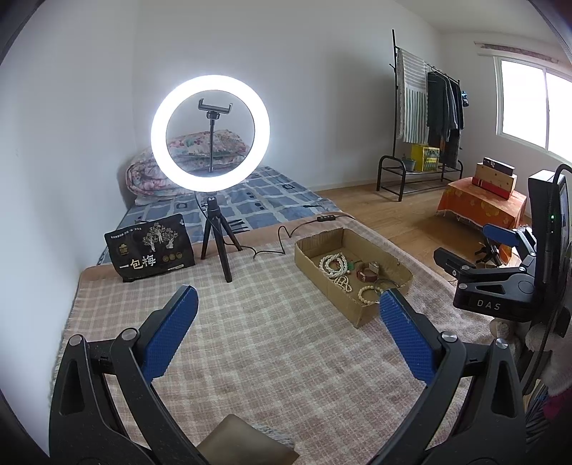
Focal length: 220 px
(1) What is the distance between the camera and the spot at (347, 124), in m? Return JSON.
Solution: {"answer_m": 1.904}
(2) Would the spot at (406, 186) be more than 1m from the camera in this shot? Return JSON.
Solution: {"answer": true}
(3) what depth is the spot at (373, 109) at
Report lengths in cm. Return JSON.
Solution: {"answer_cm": 193.6}
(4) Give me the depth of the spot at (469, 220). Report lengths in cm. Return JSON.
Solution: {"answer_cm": 126.8}
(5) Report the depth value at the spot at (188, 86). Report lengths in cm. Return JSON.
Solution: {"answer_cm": 33.5}
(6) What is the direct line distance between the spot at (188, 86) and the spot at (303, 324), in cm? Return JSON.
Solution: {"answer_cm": 51.2}
